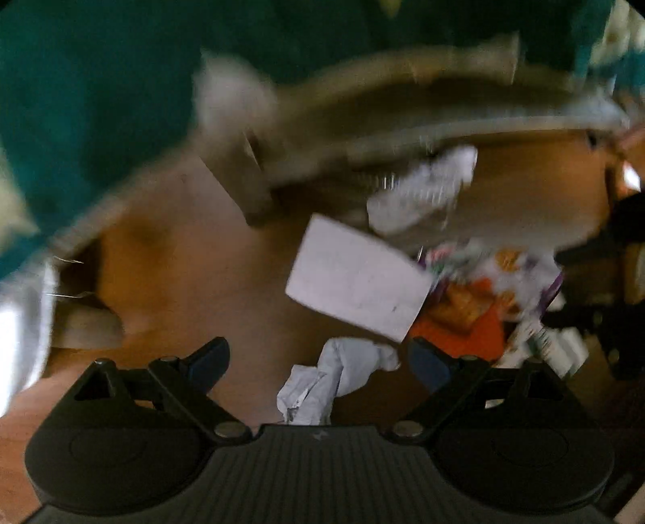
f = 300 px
* **sensor-to-crumpled white plastic wrapper seen at (423, 190) distance (centimetres):** 30.5
* **sensor-to-white card seen at (359, 274) distance (centimetres):** 29.7
* **sensor-to-pixel (256, 238) distance (centimetres):** 31.7
* **sensor-to-crumpled pale blue tissue seen at (335, 379) distance (centimetres):** 28.2
* **sensor-to-pixel (473, 490) distance (centimetres):** 4.0
* **sensor-to-pixel (402, 312) distance (centimetres):** 29.1
* **pixel (445, 188) depth value (centimetres):** 30.3
* **pixel (334, 419) observed depth (centimetres):** 29.5
